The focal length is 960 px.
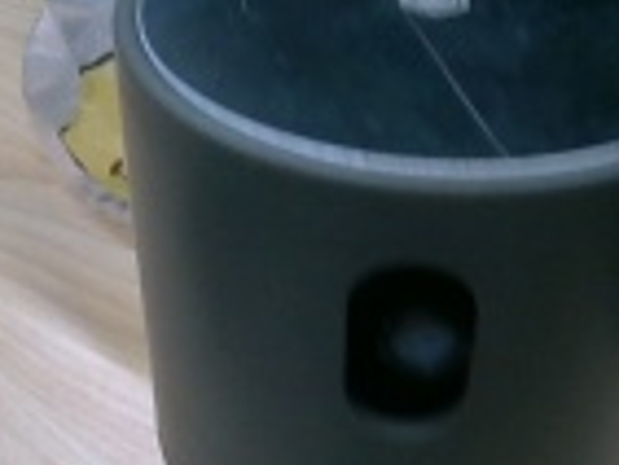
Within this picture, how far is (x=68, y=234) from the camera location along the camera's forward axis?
0.35 meters

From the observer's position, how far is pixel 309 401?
0.294 feet

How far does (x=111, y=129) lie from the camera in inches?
11.48

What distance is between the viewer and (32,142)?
40.0cm

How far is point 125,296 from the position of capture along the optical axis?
328 mm

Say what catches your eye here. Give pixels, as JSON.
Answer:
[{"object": "bottle", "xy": [441, 300]}]

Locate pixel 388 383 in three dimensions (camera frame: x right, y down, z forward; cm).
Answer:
(0.7, 1.4, 8.9)

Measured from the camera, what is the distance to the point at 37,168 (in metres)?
0.39

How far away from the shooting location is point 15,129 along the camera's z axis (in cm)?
40.7

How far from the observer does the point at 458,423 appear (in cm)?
8.9
